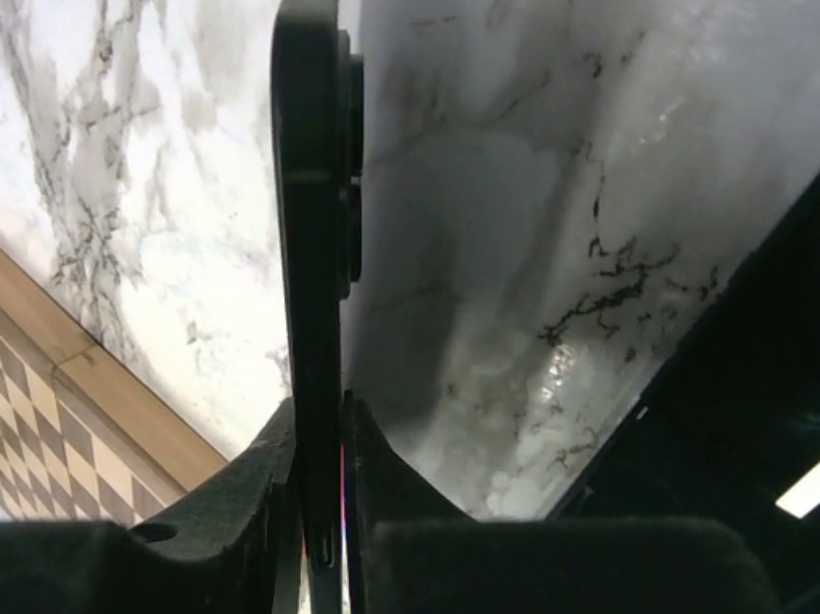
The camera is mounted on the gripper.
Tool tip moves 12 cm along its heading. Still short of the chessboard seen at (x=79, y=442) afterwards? no
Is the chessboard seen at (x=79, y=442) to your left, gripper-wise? yes
